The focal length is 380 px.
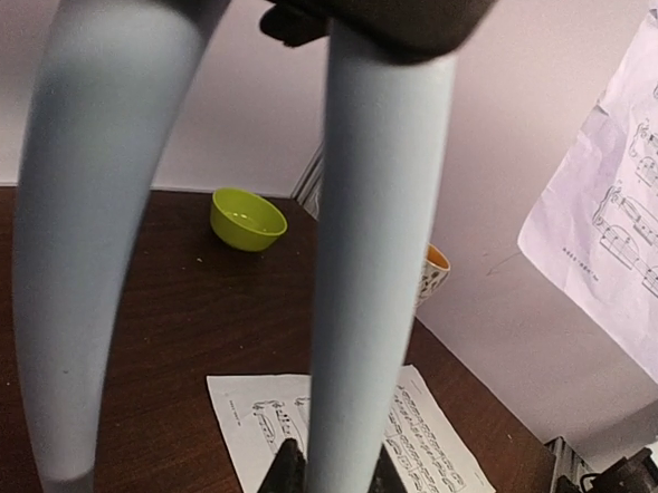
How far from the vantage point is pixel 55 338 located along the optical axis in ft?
0.155

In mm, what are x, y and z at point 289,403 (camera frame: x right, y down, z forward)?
(-37, 149, 335)

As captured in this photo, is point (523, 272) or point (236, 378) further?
point (523, 272)

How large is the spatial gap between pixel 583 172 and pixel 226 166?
22.65 inches

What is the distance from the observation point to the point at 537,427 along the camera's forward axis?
22.02 inches

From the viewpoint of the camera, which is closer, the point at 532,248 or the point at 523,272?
the point at 532,248

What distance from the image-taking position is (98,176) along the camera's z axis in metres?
0.039

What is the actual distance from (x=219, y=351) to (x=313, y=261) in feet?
0.923

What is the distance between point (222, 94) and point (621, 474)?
0.749m

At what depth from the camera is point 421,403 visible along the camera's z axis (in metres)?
0.437

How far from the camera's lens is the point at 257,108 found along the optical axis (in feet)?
1.956

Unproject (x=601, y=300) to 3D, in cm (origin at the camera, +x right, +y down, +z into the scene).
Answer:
(13.4, 2.5, 15.0)

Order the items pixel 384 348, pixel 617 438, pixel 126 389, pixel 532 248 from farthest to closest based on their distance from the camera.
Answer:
pixel 617 438 → pixel 126 389 → pixel 532 248 → pixel 384 348

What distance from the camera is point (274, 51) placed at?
21.37 inches

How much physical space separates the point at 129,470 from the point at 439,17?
0.287 meters

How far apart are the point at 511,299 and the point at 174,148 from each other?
0.606 meters

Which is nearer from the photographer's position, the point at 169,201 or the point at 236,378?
the point at 236,378

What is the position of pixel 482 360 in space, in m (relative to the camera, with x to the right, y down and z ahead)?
(0.280, 0.207, 0.626)

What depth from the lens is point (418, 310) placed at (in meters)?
0.701

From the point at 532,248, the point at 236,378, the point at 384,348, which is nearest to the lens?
the point at 384,348

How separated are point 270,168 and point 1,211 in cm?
49.1

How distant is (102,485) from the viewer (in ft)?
0.595

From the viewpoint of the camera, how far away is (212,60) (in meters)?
0.481
